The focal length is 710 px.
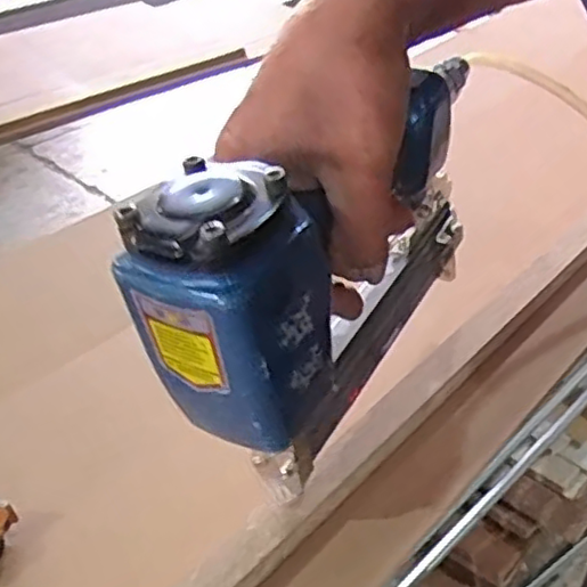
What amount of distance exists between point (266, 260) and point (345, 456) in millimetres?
169

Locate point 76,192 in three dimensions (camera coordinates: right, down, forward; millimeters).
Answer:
(-738, -349, 2570)

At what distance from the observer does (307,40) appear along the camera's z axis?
282mm

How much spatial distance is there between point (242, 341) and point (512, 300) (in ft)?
0.93

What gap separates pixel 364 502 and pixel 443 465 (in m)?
0.05

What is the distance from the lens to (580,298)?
1.622 ft

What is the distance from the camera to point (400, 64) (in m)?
0.29

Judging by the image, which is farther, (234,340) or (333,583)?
(333,583)

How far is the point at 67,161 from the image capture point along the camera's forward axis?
8.301 ft

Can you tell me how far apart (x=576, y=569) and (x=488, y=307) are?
1.06 meters

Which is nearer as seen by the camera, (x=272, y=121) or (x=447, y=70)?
(x=272, y=121)

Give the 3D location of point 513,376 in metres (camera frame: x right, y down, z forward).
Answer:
(0.140, 0.053, 0.438)

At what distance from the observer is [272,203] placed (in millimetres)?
249

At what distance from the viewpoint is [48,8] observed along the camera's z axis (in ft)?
3.67

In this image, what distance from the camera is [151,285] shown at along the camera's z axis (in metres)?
0.24

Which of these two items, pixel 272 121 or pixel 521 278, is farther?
pixel 521 278

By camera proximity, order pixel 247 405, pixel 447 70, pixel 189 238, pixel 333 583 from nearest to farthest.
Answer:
pixel 189 238 → pixel 247 405 → pixel 333 583 → pixel 447 70

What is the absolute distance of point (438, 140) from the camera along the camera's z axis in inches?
14.10

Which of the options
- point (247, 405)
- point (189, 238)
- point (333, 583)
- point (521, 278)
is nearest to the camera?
point (189, 238)

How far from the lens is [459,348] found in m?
0.44

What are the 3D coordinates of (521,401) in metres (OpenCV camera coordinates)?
(0.140, 0.066, 0.421)

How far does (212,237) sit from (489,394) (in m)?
0.26

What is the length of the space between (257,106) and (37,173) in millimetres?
2417
